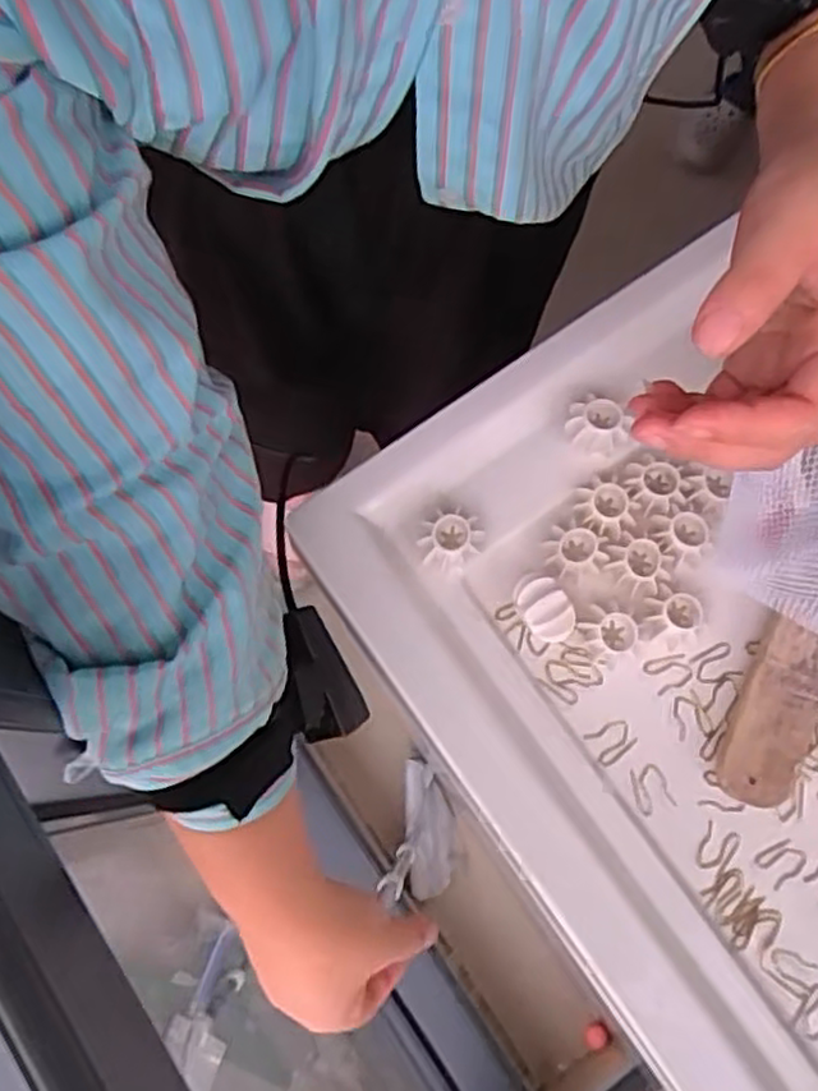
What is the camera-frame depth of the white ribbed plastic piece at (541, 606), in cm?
44.5
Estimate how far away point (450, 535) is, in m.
0.443
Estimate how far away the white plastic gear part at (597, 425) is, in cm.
46.8
